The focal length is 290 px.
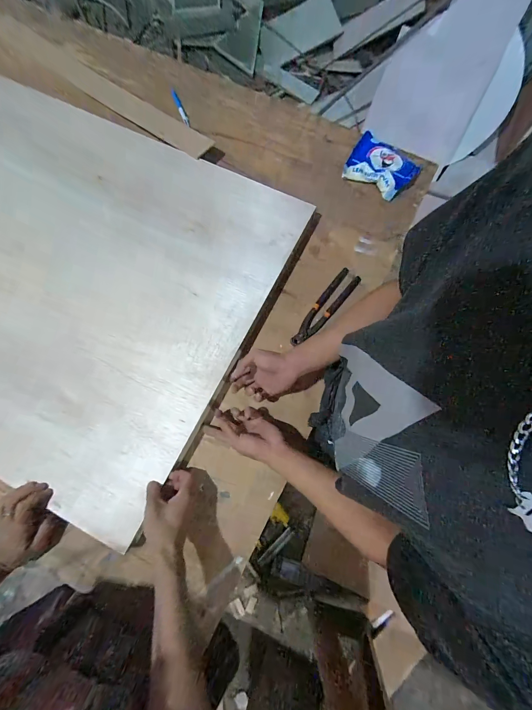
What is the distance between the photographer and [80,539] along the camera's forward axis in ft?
1.762

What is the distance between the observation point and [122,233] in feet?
2.209

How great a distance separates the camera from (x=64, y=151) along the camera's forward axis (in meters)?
0.700

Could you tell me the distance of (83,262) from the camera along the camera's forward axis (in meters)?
0.652

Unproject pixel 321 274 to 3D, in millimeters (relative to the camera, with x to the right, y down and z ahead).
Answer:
(131, -190, 679)

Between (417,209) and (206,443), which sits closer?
(206,443)

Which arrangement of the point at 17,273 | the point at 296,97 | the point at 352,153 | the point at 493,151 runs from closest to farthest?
the point at 17,273 → the point at 352,153 → the point at 493,151 → the point at 296,97

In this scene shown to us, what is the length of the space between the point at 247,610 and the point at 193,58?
2934 millimetres

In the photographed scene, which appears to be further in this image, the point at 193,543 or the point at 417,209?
the point at 417,209

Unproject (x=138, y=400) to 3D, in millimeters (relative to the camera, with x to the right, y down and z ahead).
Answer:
(-253, 90, 572)

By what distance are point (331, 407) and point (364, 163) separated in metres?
0.621

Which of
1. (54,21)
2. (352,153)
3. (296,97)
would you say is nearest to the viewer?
(352,153)

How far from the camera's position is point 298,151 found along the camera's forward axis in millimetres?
743

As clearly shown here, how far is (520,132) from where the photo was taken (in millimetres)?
1569

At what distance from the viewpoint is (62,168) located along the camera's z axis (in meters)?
0.694

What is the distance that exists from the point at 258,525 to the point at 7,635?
1.271ft

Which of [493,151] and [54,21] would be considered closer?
[54,21]

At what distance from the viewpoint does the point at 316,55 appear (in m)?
1.617

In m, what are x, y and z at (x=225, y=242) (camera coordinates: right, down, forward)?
(-0.089, -0.249, 0.639)

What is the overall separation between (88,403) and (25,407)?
12.5 cm

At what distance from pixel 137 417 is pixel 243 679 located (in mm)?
1377

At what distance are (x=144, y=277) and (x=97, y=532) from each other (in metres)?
0.506

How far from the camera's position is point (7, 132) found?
72.3 cm
